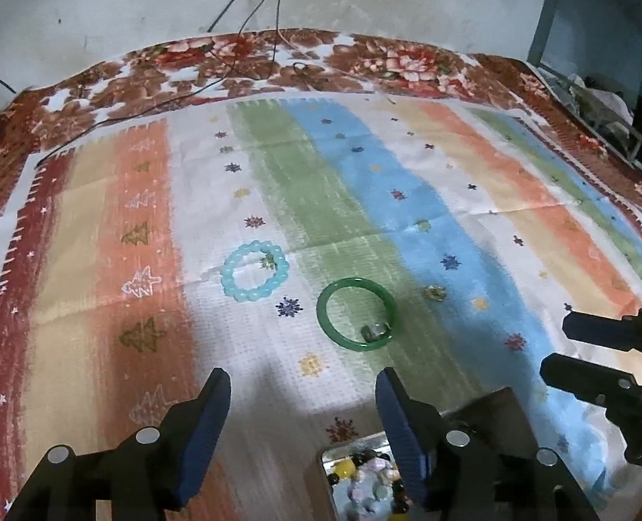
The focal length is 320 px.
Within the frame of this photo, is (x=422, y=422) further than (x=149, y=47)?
No

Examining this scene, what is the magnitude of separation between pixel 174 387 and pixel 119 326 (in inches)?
3.41

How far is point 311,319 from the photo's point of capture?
0.278 metres

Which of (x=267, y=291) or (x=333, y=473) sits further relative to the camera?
(x=267, y=291)

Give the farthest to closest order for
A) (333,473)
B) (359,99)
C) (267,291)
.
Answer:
(359,99)
(267,291)
(333,473)

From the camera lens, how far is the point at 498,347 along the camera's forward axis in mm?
273

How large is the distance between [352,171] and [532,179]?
0.400 m

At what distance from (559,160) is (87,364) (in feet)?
3.457

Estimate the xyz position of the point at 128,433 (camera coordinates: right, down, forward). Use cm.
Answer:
(-14.4, 12.6, 18.2)

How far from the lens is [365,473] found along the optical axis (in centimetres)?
18.9

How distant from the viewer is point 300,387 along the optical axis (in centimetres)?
23.4

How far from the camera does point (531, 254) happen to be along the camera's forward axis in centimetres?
37.9

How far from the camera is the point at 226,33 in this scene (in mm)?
780

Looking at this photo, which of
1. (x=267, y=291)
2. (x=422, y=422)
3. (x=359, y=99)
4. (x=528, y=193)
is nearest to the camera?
(x=422, y=422)

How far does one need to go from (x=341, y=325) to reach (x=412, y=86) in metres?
0.800

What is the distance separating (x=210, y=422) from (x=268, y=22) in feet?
3.525

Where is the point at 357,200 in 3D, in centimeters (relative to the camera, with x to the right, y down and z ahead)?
(4.7, -7.7, 40.2)

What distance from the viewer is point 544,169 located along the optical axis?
60.2 cm

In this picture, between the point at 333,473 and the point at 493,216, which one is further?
the point at 493,216

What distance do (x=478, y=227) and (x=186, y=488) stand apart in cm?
42.6

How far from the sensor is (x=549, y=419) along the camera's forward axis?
21.9cm

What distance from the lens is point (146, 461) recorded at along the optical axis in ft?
0.197

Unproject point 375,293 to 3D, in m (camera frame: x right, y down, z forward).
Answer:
(0.052, 0.031, 0.306)
